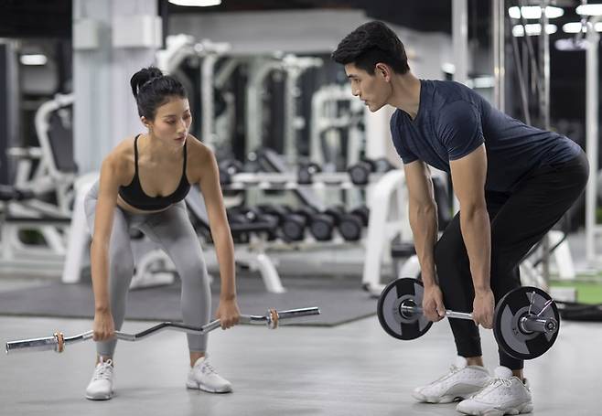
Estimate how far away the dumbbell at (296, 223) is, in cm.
1079.3
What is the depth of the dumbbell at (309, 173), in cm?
1133.9
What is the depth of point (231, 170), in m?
11.615
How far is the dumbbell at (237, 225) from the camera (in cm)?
1028.6
